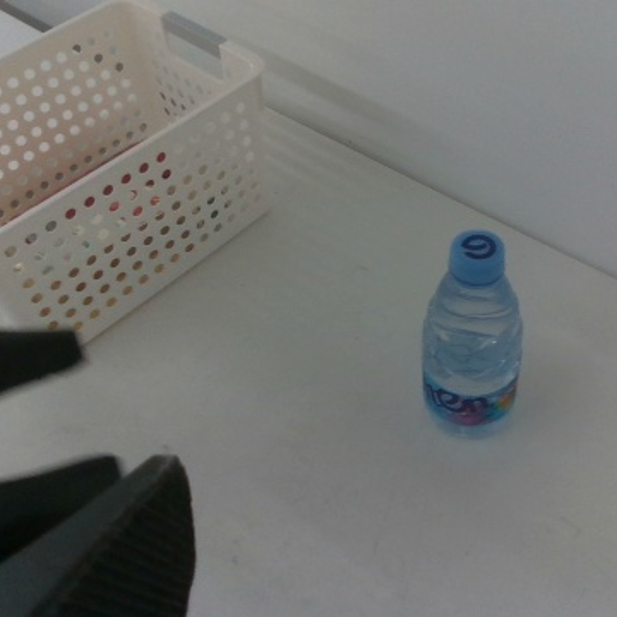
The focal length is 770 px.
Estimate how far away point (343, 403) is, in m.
0.56
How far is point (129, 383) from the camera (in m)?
0.58
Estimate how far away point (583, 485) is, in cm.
53.5
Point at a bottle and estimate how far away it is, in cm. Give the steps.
Pixel: (475, 323)
Opposite edges: (424, 333), (521, 333)
Size in pixels = 521 - 424 = 97 px
True size ≈ 6.0 cm
Depth = focal length * true size / size in pixels = 770 * 6.0 / 97 = 47.6 cm
